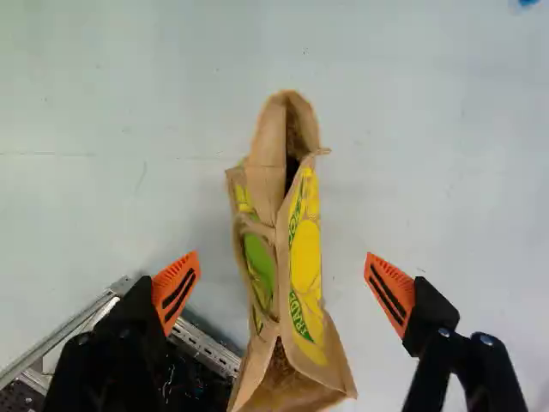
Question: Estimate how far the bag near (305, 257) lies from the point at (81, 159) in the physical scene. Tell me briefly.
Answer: Somewhere around 59.8cm.

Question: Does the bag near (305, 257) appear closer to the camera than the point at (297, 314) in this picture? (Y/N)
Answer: N

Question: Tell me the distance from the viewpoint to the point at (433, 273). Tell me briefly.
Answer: Roughly 62.6cm.

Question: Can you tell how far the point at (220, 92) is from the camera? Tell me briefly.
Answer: 49.2cm.

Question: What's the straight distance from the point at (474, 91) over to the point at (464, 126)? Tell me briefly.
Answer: About 9.2cm apart.

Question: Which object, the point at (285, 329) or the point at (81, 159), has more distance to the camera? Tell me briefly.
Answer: The point at (81, 159).

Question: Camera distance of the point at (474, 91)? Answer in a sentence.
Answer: Its depth is about 53.1cm.

